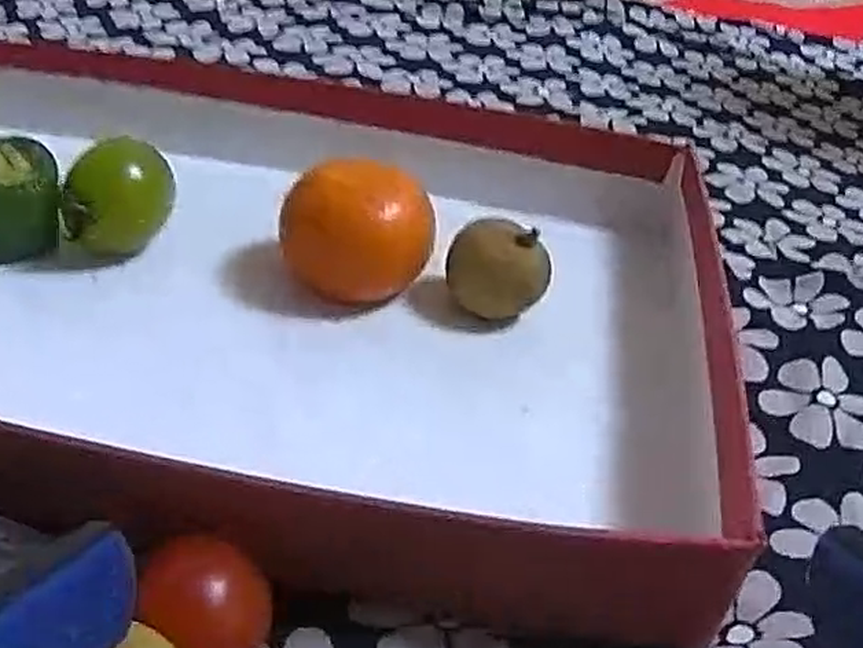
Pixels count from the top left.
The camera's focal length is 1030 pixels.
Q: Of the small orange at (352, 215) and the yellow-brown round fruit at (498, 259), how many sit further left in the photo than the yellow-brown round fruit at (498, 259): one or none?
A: one
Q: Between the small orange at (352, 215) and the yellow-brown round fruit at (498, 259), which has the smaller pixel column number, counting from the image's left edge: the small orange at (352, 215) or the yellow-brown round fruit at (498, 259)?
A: the small orange
